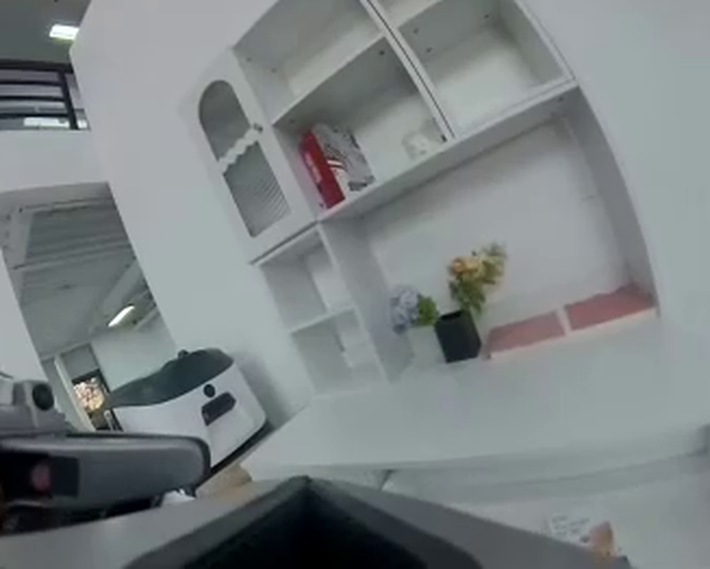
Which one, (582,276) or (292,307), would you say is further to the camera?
(292,307)

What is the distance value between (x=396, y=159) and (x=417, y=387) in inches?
27.28

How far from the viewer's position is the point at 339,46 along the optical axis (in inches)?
39.56

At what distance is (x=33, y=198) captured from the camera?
1463 millimetres

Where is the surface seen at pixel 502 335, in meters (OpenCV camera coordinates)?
(0.423, 0.138, 0.897)

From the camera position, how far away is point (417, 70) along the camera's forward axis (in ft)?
2.330

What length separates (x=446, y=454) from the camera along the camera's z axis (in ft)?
1.637

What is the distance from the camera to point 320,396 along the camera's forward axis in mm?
1058

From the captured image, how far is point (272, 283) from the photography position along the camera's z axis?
107.0cm

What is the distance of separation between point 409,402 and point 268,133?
837 millimetres

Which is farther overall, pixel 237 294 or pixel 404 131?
pixel 237 294

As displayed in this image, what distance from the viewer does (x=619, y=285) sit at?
2.637 feet

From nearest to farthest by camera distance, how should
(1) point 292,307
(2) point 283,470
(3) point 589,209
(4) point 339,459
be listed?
(4) point 339,459, (2) point 283,470, (3) point 589,209, (1) point 292,307

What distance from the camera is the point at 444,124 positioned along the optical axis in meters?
0.720

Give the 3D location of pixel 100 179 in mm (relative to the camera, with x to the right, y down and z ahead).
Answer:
(-1669, -757, 1794)

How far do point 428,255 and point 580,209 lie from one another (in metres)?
0.460

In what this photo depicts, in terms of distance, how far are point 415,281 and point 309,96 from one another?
0.645 metres

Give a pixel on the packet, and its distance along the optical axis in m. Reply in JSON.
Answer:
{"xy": [578, 530], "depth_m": 0.358}
